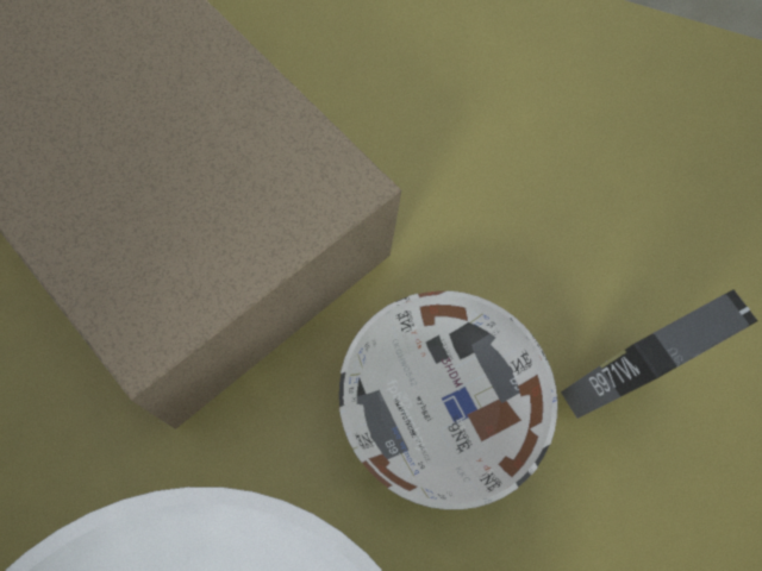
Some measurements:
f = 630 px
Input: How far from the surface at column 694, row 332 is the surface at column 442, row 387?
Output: 9.9 cm
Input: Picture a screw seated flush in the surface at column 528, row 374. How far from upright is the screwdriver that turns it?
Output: 55°
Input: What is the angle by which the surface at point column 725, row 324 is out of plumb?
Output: 90°
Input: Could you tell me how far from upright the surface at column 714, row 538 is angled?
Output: 90°
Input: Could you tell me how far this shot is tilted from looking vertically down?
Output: 22°
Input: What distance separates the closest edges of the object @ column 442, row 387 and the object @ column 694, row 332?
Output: 1.1 cm
